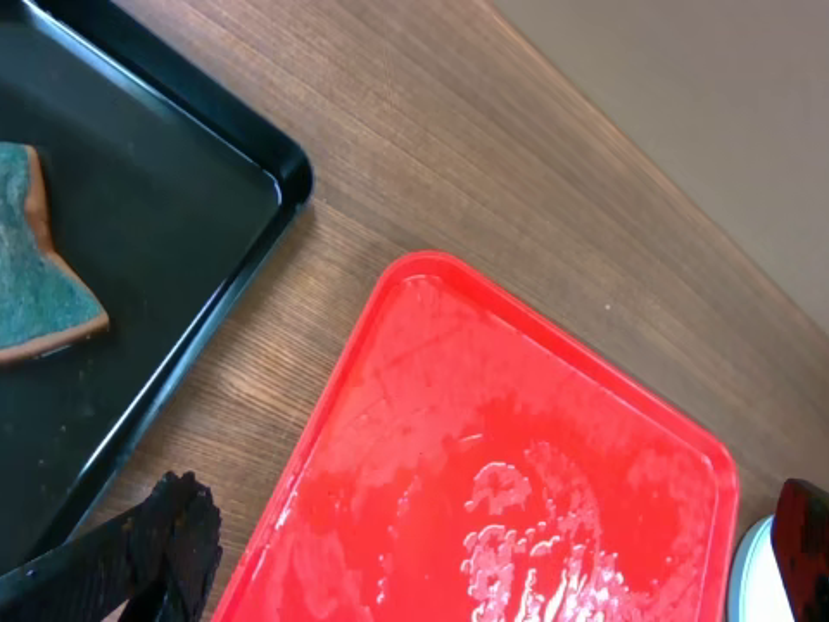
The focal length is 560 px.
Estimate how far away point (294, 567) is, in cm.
31.2
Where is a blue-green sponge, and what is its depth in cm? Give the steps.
Pixel: (28, 308)
Edges: (3, 143), (35, 355)
Span in pixels = √((35 - 3)² + (355 - 143)²) = 214 px
Actual span ≈ 9.4 cm
Depth = focal length · actual span / span in pixels = 560 · 9.4 / 214 = 24.6 cm
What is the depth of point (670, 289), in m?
0.549
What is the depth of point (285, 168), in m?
0.327
